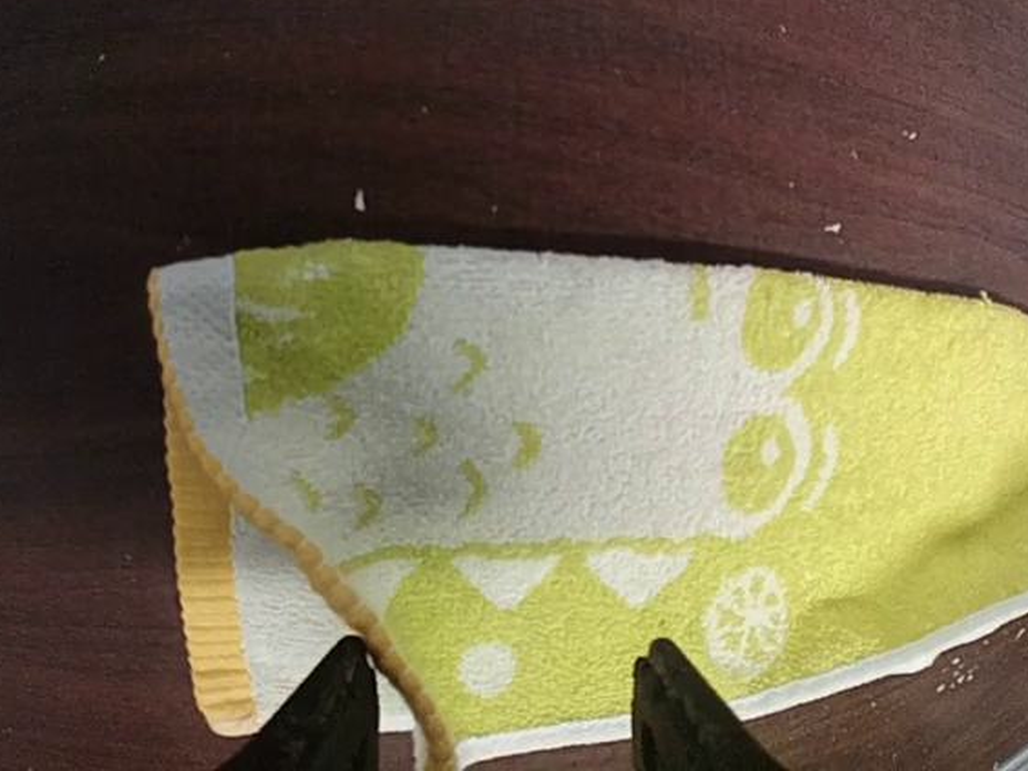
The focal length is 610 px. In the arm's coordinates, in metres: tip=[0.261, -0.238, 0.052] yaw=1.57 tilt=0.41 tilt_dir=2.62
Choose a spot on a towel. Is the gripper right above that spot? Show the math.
Towel: pixel (533, 465)
Going straight down, the gripper lands at: (470, 579)
Offset right in the image ~ 0.013 m
Offset up in the image ~ 0.026 m
Image right, in the arm's axes = (cos(yaw), sin(yaw)) = (cos(1.57), sin(1.57)) = (0.001, 1.000)
Image up, in the arm's axes = (-sin(yaw), cos(yaw)) = (-1.000, 0.001)
Move = offset right * image right + offset up * image up = 0.013 * (0.001, 1.000) + 0.026 * (-1.000, 0.001) = (-0.026, 0.013) m
Goal = tip + move = (0.261, -0.238) + (-0.026, 0.013) = (0.235, -0.225) m
Distance to move = sqrt((-0.026)**2 + 0.013**2) = 0.029 m
Lined up (within 0.02 m)? 0.029 >= 0.02, so no
